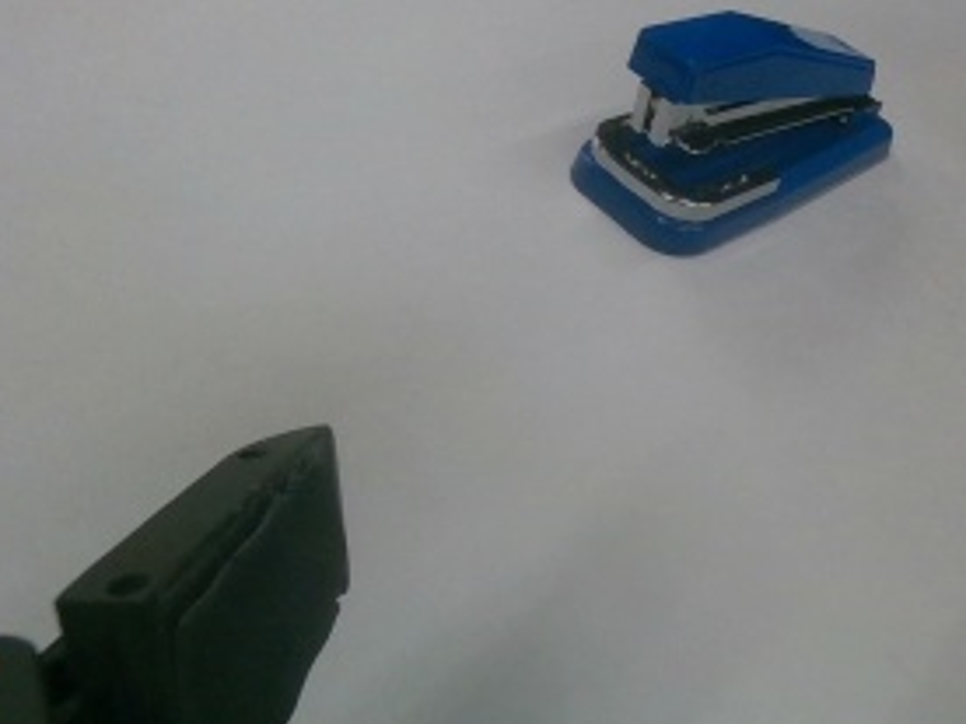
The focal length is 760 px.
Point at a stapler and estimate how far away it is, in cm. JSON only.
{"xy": [754, 124], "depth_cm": 25.2}
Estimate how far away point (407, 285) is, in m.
0.216
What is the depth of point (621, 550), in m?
0.173
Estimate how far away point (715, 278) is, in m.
0.239
